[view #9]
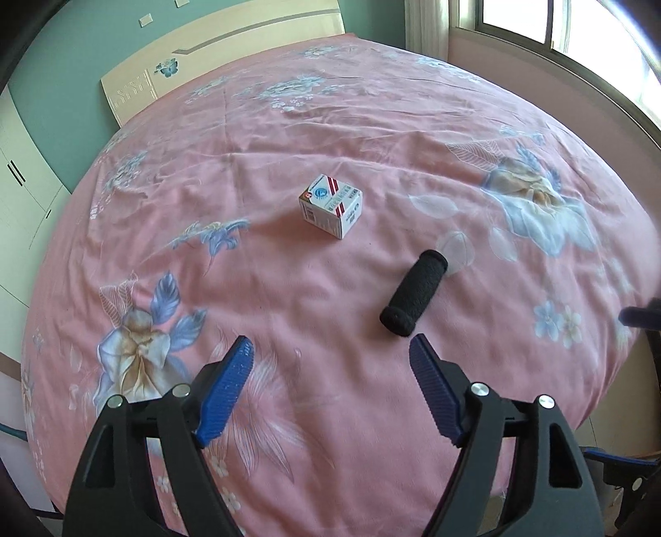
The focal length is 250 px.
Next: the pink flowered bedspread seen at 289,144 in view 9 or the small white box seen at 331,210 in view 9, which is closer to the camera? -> The small white box.
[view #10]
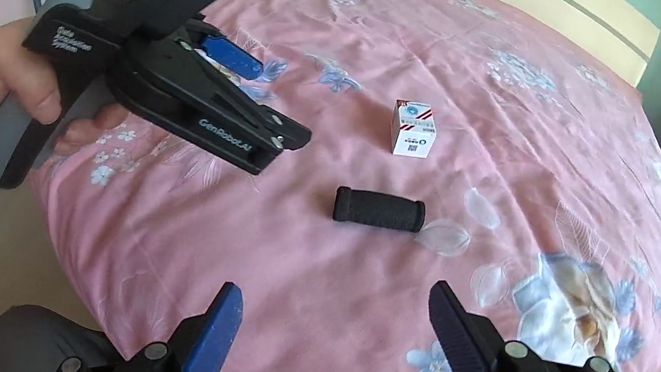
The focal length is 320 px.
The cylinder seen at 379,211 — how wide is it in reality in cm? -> ~3.2 centimeters.
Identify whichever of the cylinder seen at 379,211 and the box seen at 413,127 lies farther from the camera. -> The box.
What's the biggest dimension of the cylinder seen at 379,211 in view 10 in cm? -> ~8.5 centimeters.
